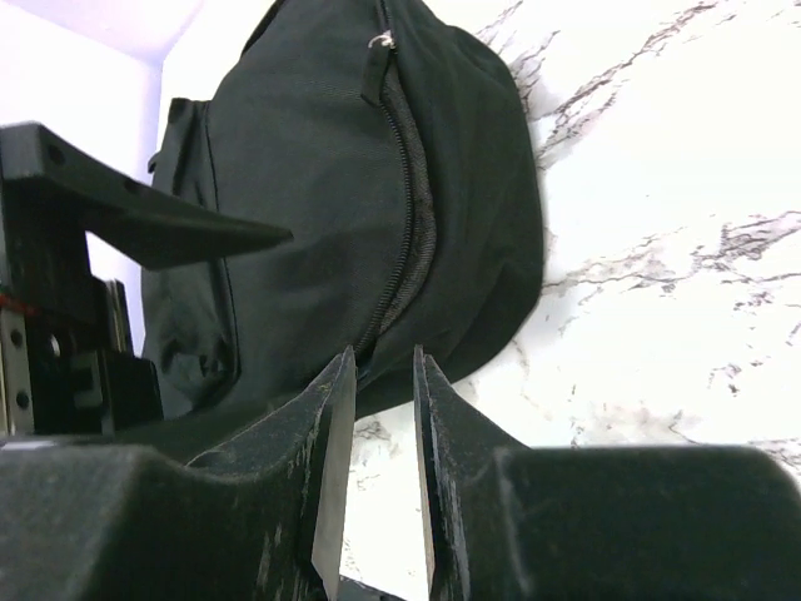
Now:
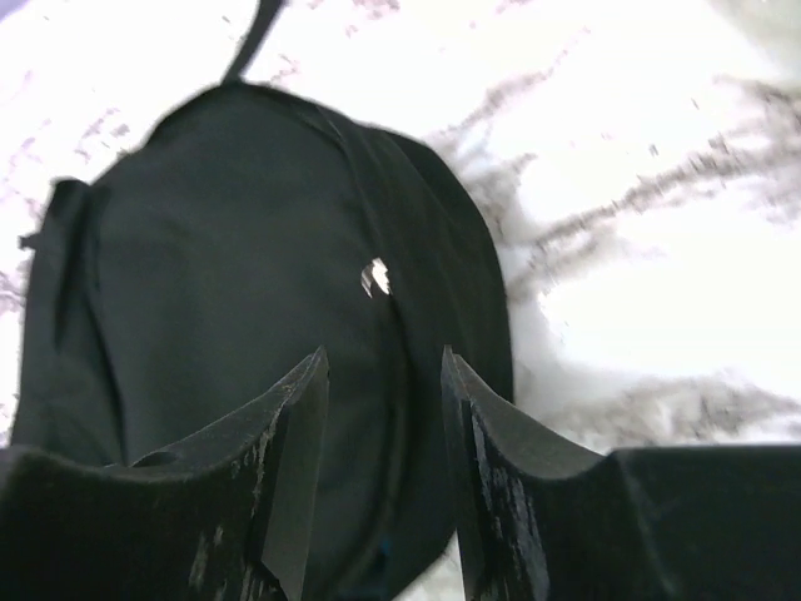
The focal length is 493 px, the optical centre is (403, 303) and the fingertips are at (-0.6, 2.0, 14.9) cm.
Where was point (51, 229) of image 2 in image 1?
[171, 135]
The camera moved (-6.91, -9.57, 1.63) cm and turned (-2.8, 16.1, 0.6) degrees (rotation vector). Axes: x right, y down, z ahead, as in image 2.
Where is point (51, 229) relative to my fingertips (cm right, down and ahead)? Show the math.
Match in image 1: (171, 135)
Lens distortion: small
Without the rotation = (171, 135) rotated by (2.8, -16.1, -0.6) degrees = (-40, 73)
Shift in y = 73 − 229 = -156 px
Pixels from centre = 73 − 303 = -230 px
Depth = (focal length × move down − pixels from centre × move ahead) ÷ shift = (493 × (-9.57) − (-230) × 1.63) ÷ (-156) = (-4718.01 − (-374.9)) ÷ (-156) = -4343.11 ÷ (-156) = 27.8 cm
Right of the camera ≈ -20.2 cm
Down from the camera ≈ -4.2 cm
Offset = (right, down, depth) − fingertips = (-20.2, -4.2, 27.8) − (-0.6, 2.0, 14.9) = (-19.6, -6.2, 12.9) cm
Between the fingers? no
